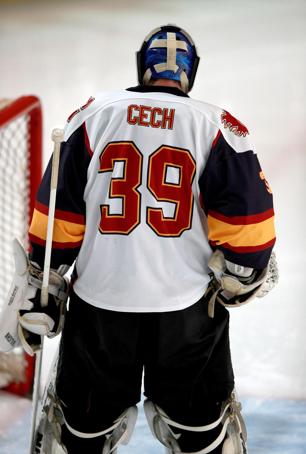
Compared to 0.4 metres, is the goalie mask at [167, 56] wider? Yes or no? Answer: no
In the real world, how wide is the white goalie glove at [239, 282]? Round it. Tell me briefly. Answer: Close to 0.3 metres.
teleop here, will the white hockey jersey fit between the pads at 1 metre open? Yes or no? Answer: yes
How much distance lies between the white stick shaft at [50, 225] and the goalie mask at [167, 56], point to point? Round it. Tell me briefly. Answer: Straight line: 0.8 metres.
